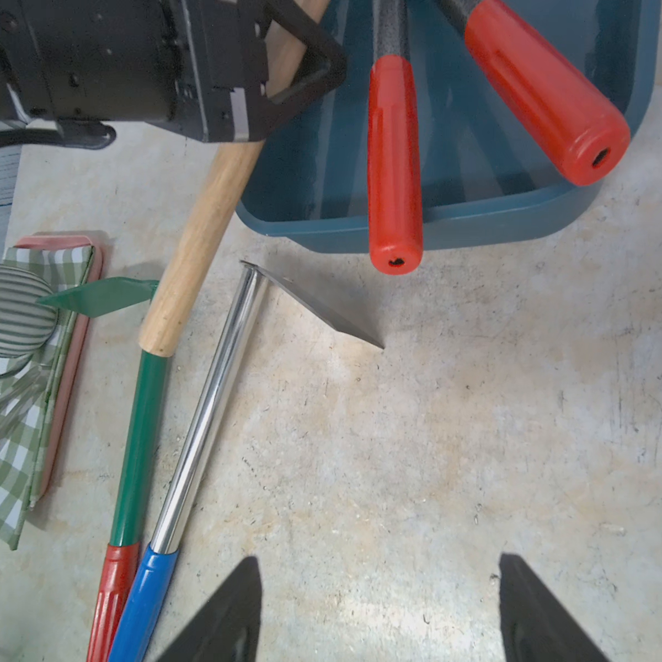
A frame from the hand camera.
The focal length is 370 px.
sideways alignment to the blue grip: 0.196 metres left.
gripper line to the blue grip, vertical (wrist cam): 0.216 metres down.
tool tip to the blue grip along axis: 0.129 metres.
